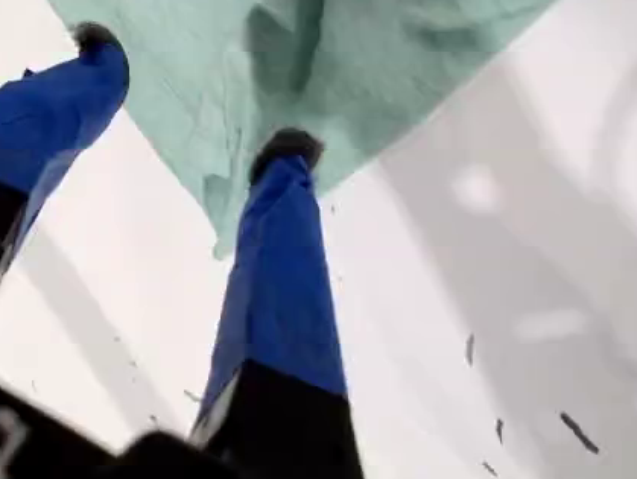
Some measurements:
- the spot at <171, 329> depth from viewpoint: 0.328 m
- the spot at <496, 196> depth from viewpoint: 0.233 m
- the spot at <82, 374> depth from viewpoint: 0.373 m
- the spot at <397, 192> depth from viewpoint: 0.247 m
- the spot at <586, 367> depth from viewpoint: 0.245 m
